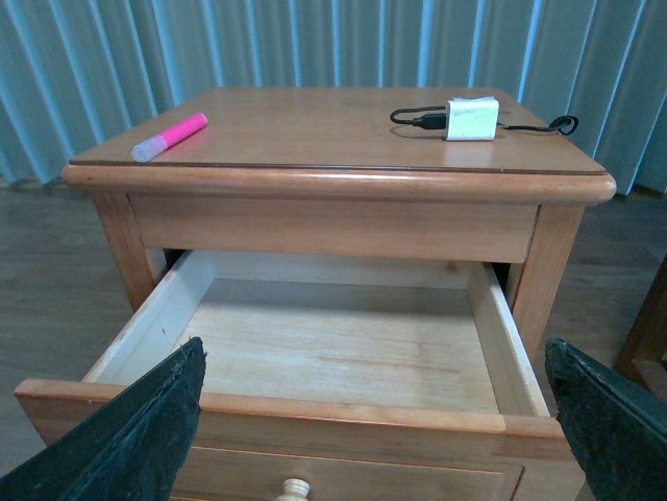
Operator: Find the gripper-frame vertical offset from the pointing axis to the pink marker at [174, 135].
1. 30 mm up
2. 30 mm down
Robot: 2. 30 mm down
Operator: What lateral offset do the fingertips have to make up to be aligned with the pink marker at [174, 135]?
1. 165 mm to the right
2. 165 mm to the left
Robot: 2. 165 mm to the left
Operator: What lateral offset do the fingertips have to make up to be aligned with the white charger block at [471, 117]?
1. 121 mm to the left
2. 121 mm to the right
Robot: 2. 121 mm to the right
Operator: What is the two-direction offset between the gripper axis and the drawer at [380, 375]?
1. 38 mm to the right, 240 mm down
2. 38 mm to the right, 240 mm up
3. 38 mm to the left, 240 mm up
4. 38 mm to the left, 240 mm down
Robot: 1. 38 mm to the right, 240 mm down
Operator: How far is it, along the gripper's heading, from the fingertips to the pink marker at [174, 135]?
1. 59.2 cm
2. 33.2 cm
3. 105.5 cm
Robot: 2. 33.2 cm
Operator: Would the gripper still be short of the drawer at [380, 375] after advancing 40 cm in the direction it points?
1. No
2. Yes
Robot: 1. No
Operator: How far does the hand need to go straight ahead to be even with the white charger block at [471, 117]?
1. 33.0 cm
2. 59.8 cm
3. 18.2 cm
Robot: 1. 33.0 cm
